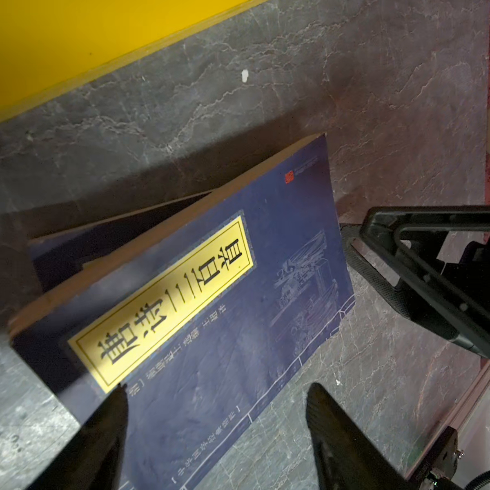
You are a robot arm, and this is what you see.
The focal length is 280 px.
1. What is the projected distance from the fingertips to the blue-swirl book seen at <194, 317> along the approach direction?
4.2 cm
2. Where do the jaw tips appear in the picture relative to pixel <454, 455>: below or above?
above
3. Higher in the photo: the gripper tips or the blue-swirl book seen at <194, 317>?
the blue-swirl book seen at <194, 317>
